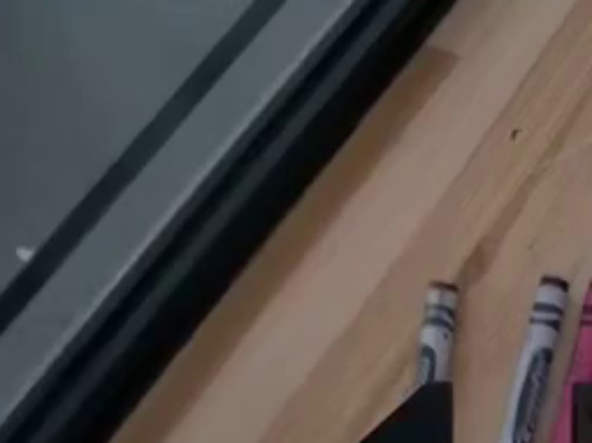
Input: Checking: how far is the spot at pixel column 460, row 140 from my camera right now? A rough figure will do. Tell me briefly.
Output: Close to 239 millimetres.
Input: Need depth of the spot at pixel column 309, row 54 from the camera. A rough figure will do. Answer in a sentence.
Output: Its depth is about 255 millimetres.
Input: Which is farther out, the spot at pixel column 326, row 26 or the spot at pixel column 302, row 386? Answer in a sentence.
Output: The spot at pixel column 326, row 26 lies farther out.
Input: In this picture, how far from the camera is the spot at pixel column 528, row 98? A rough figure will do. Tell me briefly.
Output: Estimated at 237 millimetres.
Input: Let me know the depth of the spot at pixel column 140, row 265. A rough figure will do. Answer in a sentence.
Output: The camera is 240 millimetres from the spot at pixel column 140, row 265.
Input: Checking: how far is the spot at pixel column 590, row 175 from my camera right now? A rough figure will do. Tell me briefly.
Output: 214 millimetres.
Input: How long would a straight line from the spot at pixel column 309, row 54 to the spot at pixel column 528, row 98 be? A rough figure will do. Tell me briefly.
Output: About 73 millimetres, straight-line.
